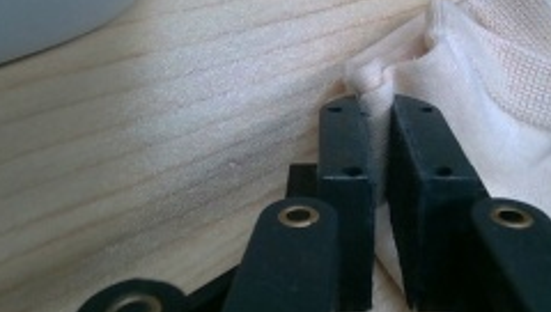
Let me know the depth of point (198, 221). Report lengths in cm. Reply in plain English. Answer: The picture puts point (198, 221) at a depth of 10.0cm.
What's the distance from my viewpoint to point (464, 147)? Report lengths in cm. Reply in plain English. Answer: Seen from the camera, point (464, 147) lies at a depth of 9.6cm.
Estimate depth: point (233, 37). Report lengths in cm. Reply in plain English. Answer: The camera is separated from point (233, 37) by 11.8cm.
What's the z-distance of point (368, 198) from the camera? Report lengths in cm. Reply in plain English. Answer: Point (368, 198) sits 7.3cm from the camera.
Quick one: depth of point (533, 40)? Report lengths in cm. Reply in plain English. Answer: The distance from the camera to point (533, 40) is 10.7cm.
